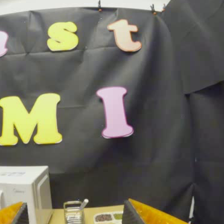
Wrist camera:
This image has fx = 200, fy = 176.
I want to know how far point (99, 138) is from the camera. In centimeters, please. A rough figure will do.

98 centimeters

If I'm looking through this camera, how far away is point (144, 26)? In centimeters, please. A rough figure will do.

115 centimeters

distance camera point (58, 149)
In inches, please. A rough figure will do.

37 inches

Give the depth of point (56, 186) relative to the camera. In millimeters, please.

899 millimeters

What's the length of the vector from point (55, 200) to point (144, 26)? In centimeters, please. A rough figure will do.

130 centimeters

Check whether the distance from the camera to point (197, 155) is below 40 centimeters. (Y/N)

N

